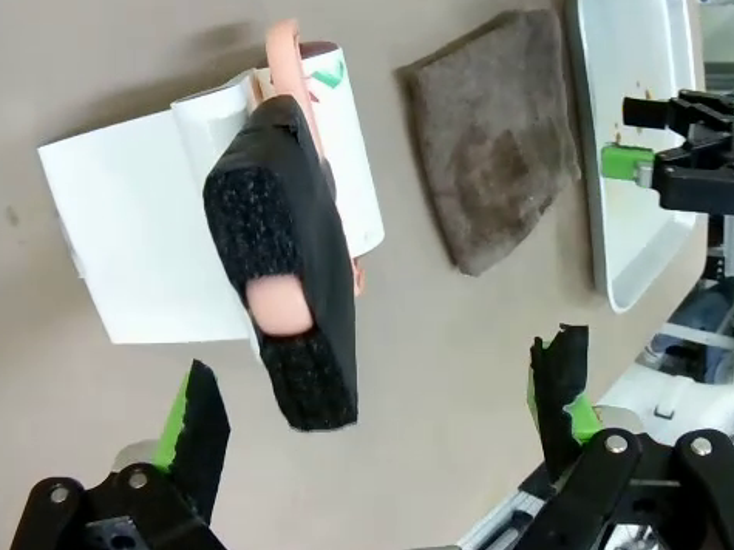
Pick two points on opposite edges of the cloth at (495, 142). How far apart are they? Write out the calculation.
Real size ≈ 16.5 cm
Edge pixels: (480, 30), (510, 251)
Apparent size = √((510 - 480)² + (251 - 30)²) = 223 px
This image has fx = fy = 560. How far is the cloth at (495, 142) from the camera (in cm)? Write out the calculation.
Distance = focal length × real size / apparent size = 560 × 16.5 / 223 = 41.4 cm
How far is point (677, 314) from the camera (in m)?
2.220
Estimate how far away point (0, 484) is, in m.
0.216
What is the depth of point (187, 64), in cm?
26.2
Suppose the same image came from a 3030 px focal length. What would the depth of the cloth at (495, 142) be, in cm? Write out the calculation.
Distance = focal length × real size / apparent size = 3030 × 16.5 / 223 = 224.2 cm
